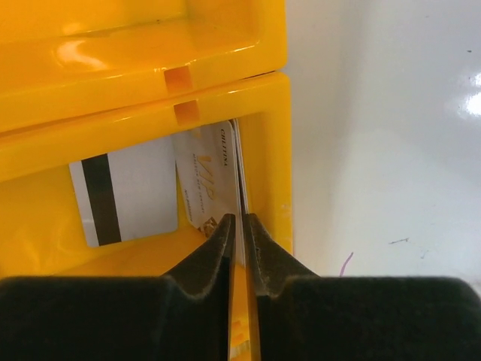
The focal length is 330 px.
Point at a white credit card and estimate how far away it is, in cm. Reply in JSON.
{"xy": [123, 180], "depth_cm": 17.5}
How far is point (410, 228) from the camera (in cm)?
17.7
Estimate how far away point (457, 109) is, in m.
0.134
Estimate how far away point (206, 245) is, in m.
0.102
